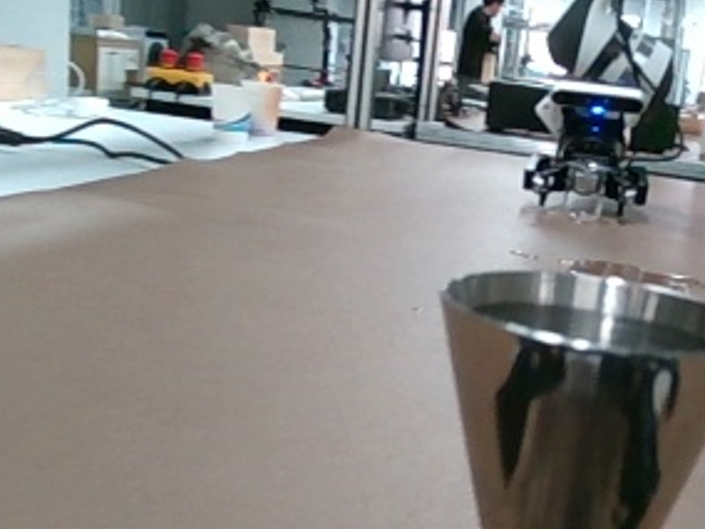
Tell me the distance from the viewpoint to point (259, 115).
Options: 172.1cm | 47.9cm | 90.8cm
172.1cm

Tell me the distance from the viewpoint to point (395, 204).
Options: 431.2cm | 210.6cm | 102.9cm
102.9cm

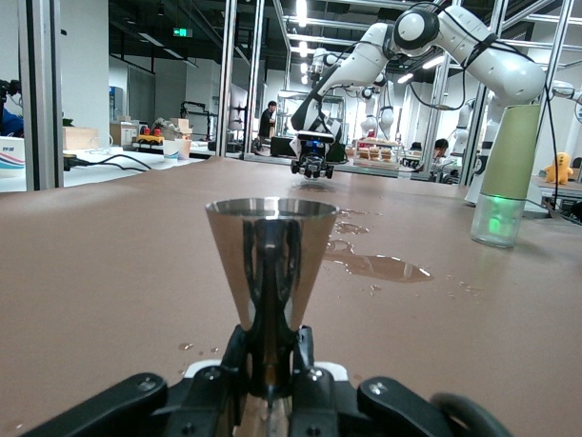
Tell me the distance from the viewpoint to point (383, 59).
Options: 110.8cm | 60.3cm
110.8cm

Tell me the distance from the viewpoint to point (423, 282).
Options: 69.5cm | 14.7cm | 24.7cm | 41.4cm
41.4cm

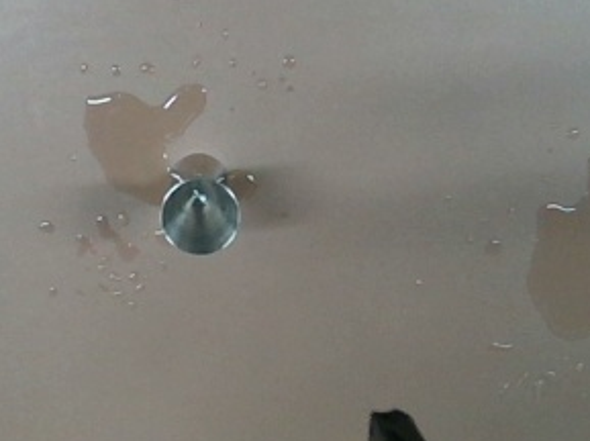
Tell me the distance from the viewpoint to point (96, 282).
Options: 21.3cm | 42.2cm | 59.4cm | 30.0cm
59.4cm

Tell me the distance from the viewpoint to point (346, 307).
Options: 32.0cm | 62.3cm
62.3cm

